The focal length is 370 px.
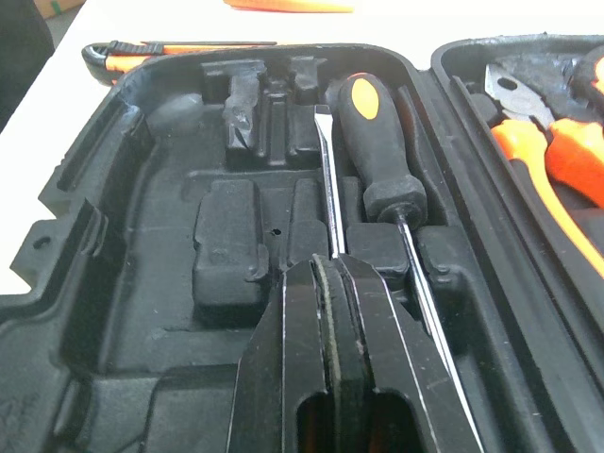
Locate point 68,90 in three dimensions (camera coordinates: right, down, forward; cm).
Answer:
(-14.7, -8.7, 22.9)

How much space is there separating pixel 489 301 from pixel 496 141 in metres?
0.064

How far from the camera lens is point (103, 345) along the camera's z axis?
0.112m

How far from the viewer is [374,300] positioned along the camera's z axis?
0.234 feet

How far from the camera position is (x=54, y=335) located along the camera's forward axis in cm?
10.2

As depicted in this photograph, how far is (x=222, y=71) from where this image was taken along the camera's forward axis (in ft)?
0.621

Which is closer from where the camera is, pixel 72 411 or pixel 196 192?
pixel 72 411

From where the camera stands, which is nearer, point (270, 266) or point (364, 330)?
point (364, 330)

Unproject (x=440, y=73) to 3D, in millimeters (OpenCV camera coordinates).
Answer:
(64, -73, 172)

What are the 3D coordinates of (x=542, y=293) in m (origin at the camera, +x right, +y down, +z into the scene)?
(0.065, 0.018, 0.099)

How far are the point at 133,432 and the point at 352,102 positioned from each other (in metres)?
0.140

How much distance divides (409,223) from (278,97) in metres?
0.100

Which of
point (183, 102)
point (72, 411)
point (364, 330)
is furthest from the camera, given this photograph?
point (183, 102)

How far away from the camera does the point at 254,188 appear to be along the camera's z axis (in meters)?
0.136

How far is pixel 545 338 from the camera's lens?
0.091 metres

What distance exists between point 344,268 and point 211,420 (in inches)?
1.84

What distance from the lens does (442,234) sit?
4.61 inches

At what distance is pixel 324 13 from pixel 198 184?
0.209 metres

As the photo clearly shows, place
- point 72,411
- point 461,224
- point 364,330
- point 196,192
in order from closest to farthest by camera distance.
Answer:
point 364,330
point 72,411
point 461,224
point 196,192

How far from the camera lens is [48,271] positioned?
106 mm

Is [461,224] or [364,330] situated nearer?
[364,330]

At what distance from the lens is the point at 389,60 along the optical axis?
183 mm
